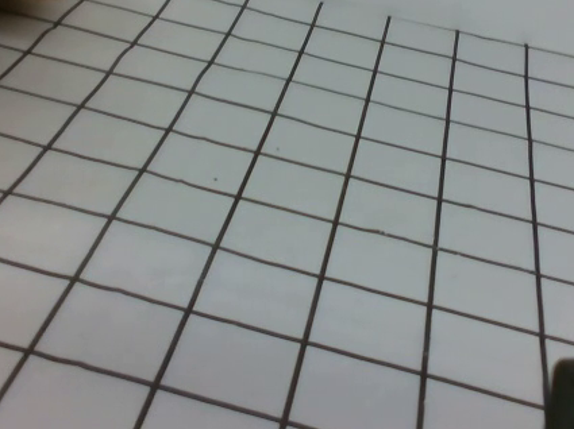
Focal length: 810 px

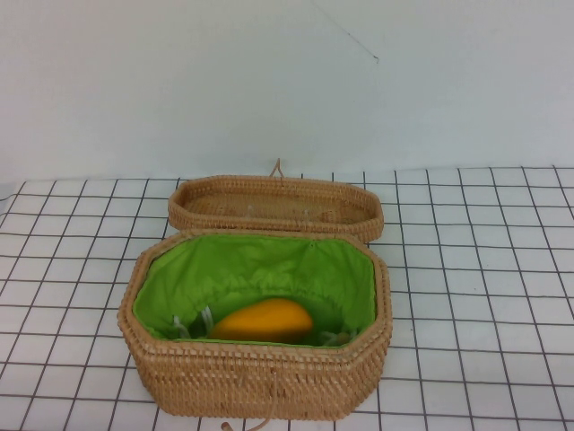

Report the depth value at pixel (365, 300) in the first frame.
about 36.5 centimeters
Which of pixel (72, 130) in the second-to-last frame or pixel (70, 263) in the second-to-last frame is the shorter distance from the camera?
pixel (70, 263) in the second-to-last frame
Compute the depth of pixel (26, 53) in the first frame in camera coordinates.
about 46.6 centimeters
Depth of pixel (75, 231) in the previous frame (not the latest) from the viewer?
about 36.7 centimeters
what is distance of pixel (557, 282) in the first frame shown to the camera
about 39.8 centimeters
